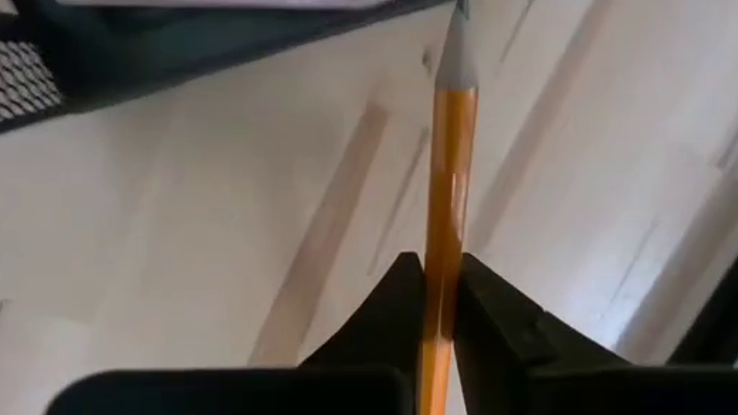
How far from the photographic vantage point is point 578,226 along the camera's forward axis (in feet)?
0.458

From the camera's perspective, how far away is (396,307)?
3.01 inches

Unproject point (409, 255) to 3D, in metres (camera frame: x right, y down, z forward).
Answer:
(0.009, 0.011, 0.105)

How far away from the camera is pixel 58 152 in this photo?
116 mm

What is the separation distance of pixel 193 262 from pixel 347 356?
8.2 centimetres

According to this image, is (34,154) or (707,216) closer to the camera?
(34,154)

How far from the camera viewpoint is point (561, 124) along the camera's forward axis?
0.129 metres

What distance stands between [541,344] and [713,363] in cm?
14.4

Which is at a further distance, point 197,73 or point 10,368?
point 10,368

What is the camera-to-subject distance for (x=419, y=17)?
11.6 cm

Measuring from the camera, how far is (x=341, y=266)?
13.5 centimetres

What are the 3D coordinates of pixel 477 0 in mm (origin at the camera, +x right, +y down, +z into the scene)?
(28, -54, 116)

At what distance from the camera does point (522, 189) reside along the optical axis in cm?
13.4

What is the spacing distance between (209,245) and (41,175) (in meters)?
0.043

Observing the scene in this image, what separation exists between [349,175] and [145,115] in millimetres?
53

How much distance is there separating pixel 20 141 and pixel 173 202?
0.121 ft

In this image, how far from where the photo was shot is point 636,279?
0.148m

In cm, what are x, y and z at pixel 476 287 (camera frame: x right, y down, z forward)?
(2.0, 1.5, 8.4)

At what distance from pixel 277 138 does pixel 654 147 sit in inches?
4.39

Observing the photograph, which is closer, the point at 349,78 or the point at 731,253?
the point at 349,78

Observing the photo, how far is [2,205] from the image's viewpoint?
0.390 feet
